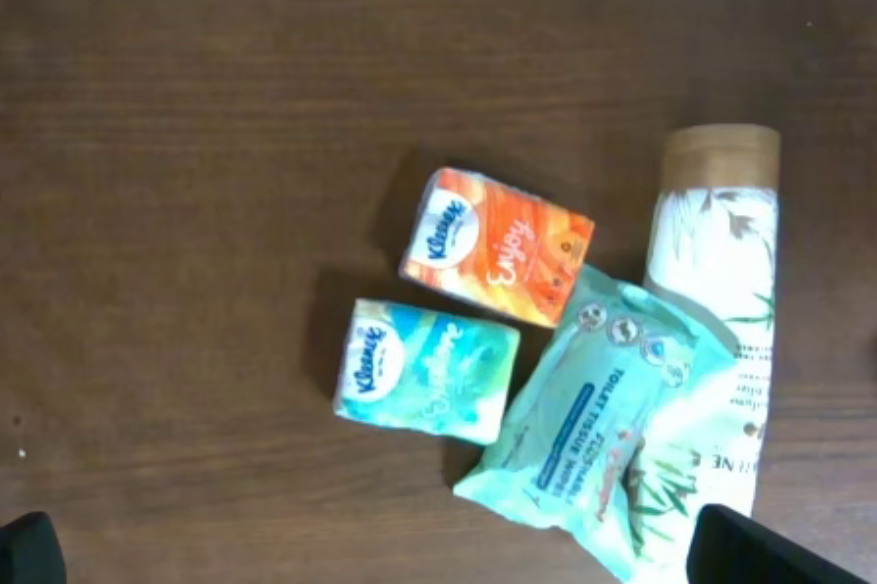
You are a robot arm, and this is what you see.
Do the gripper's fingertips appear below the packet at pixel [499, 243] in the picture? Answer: yes
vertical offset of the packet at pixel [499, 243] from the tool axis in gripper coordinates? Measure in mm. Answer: 21 down
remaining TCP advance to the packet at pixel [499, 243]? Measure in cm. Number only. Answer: 19.9
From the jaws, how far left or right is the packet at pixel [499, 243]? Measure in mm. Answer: 53 to the right
